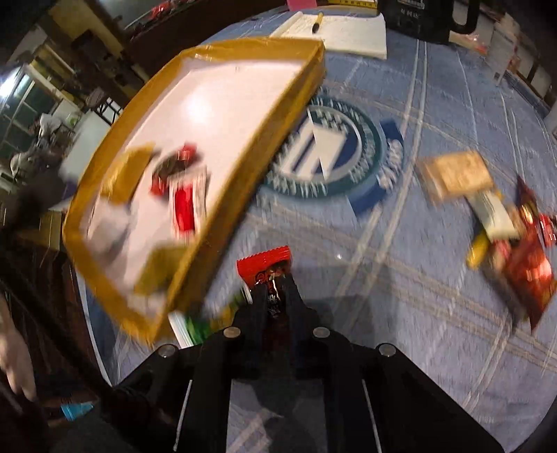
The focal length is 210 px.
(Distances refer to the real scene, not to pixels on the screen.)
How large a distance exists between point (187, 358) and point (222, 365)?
0.058 ft

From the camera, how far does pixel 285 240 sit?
148 millimetres

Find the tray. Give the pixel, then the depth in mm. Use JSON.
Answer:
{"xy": [223, 195], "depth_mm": 123}

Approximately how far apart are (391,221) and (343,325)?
0.08 m

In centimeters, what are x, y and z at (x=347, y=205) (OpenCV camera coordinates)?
(5.0, -2.1, 14.5)

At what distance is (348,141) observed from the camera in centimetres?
15.9

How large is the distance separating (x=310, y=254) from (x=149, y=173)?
0.621 feet

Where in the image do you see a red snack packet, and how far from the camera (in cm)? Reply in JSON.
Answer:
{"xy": [266, 263], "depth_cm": 13.1}

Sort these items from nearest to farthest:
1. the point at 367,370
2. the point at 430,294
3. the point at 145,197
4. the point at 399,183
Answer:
the point at 367,370
the point at 430,294
the point at 399,183
the point at 145,197

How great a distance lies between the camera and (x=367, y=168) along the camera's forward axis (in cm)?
14.9

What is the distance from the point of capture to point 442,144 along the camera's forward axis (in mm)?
139

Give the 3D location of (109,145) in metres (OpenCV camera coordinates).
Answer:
(-0.224, -0.121, 0.203)

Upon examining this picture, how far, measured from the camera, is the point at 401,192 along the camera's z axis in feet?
0.46

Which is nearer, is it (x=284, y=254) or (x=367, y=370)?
(x=367, y=370)

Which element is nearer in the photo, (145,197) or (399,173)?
(399,173)

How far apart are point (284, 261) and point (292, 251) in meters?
0.02

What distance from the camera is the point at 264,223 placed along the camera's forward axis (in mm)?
155

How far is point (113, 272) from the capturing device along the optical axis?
0.17 metres

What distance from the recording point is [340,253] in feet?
0.45

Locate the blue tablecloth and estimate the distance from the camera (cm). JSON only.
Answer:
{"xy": [400, 279], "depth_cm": 12.4}
